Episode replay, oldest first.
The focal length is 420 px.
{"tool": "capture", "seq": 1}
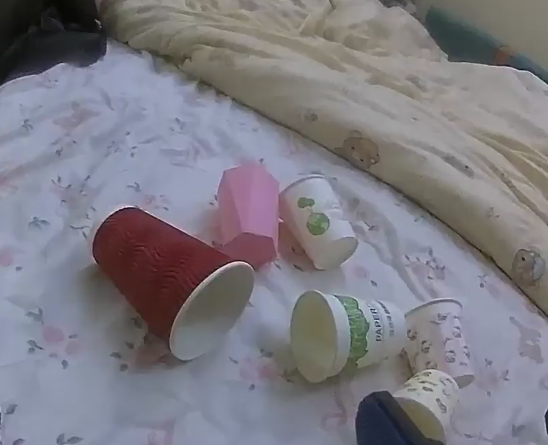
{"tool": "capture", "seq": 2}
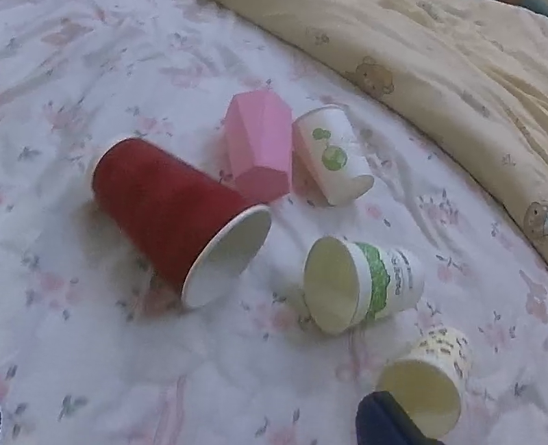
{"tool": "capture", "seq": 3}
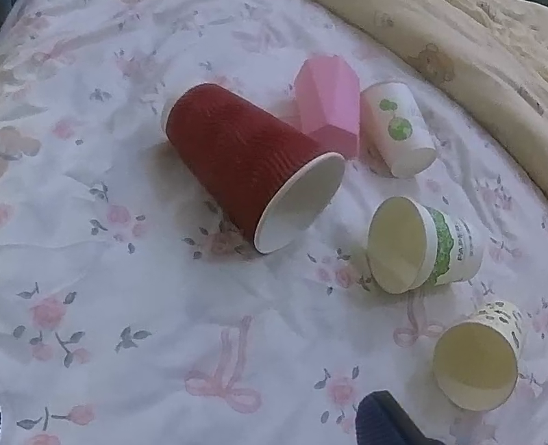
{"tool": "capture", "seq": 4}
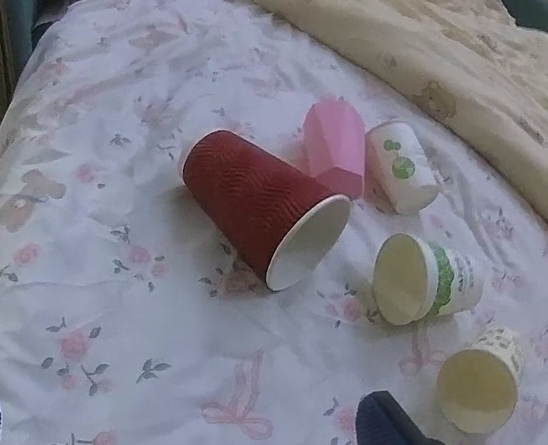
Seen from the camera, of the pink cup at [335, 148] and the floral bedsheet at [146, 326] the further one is the pink cup.
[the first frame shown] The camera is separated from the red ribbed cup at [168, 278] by 28.3 cm.
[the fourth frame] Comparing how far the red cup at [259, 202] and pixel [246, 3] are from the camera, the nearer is the red cup at [259, 202].
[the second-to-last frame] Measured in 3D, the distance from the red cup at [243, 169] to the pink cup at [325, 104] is 13.7 cm.
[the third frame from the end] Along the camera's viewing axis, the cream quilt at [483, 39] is 76.9 cm out.
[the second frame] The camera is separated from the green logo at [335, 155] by 39.7 cm.
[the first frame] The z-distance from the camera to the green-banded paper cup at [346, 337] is 30.3 cm.
